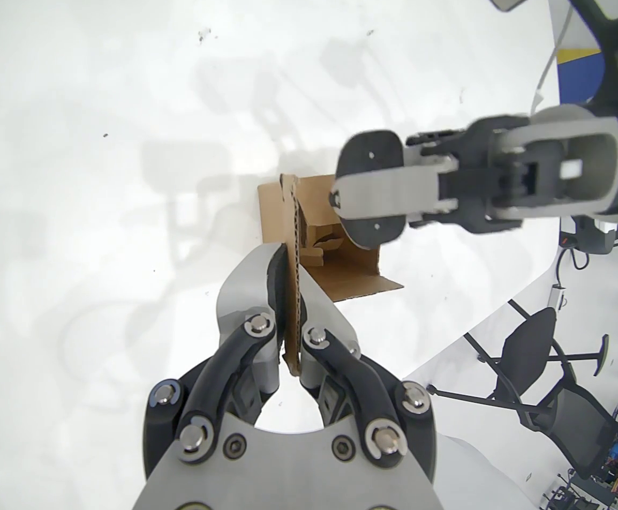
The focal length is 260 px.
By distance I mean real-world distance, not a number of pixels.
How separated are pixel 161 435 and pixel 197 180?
0.665ft

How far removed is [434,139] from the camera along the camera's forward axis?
0.13m

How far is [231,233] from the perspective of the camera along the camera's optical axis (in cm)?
23.8

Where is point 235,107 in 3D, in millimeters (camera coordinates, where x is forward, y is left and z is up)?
(224, 64, 130)

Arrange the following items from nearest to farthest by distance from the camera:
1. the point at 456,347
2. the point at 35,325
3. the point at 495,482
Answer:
1. the point at 35,325
2. the point at 495,482
3. the point at 456,347

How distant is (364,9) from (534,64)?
1.155 ft

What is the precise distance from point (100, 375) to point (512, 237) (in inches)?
24.48

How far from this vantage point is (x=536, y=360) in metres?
1.32

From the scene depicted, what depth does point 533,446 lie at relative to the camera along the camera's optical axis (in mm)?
2923

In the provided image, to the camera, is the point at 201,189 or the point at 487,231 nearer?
the point at 487,231

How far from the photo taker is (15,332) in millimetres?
161

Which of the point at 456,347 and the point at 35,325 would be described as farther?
the point at 456,347

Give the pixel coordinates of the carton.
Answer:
[339,269]

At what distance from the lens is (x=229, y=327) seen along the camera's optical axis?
9.1 centimetres

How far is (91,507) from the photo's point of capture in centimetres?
20.0

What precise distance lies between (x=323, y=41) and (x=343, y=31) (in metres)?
0.03

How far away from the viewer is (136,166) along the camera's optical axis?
0.19m

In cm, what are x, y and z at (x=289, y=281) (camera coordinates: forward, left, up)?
(10.9, 0.8, -1.1)
